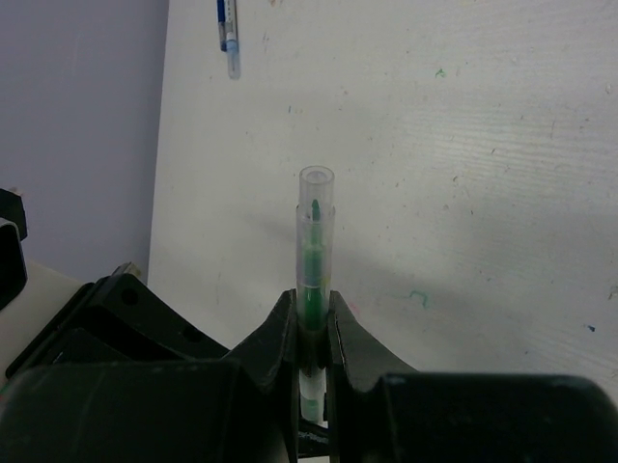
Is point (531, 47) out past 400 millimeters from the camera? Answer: nope
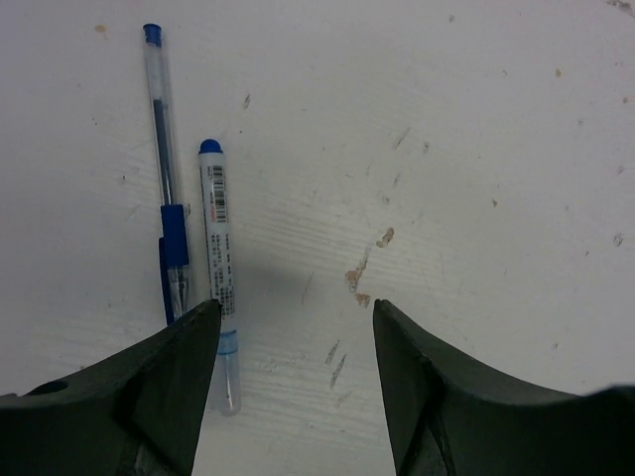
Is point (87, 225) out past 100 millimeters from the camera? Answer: yep
